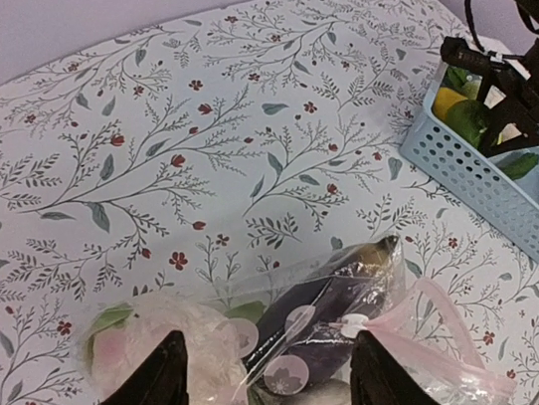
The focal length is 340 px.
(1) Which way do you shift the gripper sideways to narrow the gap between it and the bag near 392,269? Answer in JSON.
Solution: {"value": "right"}
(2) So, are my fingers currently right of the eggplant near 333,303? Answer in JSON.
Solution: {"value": false}
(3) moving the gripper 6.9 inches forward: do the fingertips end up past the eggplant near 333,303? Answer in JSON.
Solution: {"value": true}
